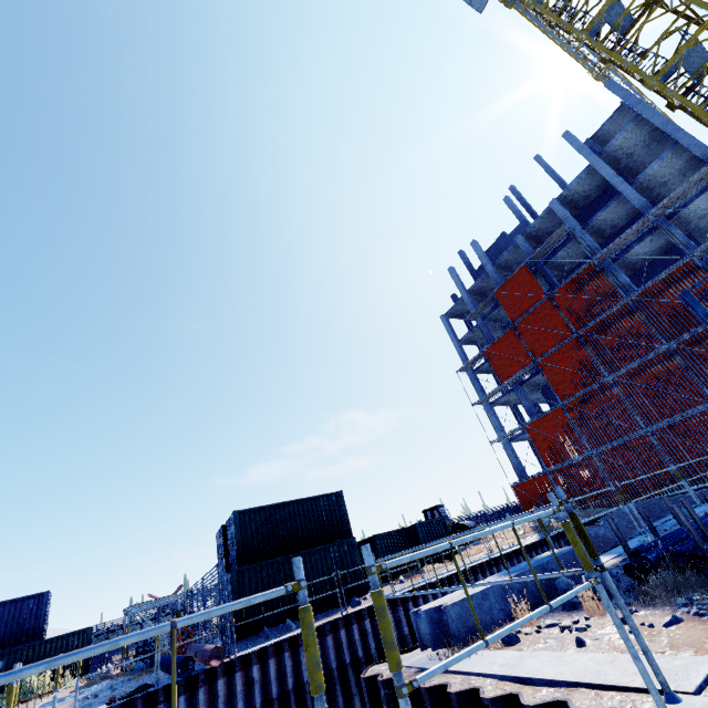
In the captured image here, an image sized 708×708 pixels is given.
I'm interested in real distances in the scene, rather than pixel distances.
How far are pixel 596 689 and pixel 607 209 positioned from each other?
34.1 metres

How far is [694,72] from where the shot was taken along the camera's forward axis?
15.0 m

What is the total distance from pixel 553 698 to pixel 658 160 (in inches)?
1349

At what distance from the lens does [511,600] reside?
514 cm

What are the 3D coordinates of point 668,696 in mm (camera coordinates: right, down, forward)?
(2098, 2282, 2359)

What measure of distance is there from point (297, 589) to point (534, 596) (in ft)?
19.4

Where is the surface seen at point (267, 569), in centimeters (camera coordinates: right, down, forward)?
(-383, 950, 1562)

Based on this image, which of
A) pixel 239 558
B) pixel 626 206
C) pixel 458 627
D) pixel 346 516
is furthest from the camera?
pixel 626 206

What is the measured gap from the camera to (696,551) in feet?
15.8

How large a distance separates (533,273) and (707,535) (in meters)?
29.6

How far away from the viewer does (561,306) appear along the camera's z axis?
28.5m

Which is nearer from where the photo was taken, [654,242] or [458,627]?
[458,627]

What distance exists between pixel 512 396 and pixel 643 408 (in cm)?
1169

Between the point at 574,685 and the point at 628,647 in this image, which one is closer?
the point at 628,647

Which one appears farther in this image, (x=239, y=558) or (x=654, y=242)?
(x=654, y=242)

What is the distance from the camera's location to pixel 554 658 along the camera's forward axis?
3.59m

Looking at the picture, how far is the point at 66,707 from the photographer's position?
37.1ft

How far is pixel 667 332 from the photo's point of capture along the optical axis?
22.6 metres

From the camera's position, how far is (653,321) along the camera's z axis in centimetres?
2331

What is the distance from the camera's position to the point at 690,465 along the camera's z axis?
21.5m

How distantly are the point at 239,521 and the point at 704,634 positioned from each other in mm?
17769

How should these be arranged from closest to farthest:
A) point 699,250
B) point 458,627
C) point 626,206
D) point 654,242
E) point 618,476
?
1. point 458,627
2. point 699,250
3. point 618,476
4. point 654,242
5. point 626,206

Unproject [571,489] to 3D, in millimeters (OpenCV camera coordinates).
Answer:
(17933, 11179, 29203)
